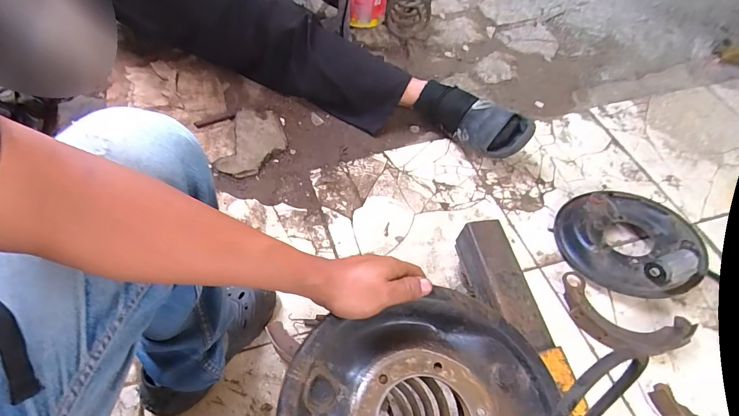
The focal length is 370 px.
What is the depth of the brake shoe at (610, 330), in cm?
69.7
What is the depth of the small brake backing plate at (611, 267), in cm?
76.5
